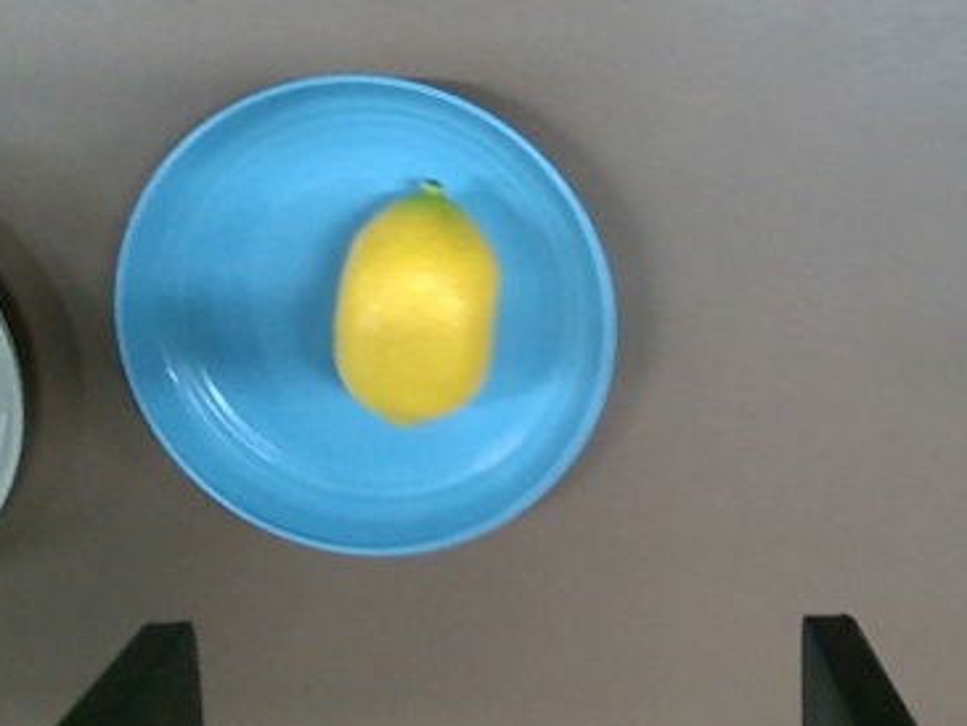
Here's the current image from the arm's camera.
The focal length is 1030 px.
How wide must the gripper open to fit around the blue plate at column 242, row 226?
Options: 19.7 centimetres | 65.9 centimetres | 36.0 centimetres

19.7 centimetres

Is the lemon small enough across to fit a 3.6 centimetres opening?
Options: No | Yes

No

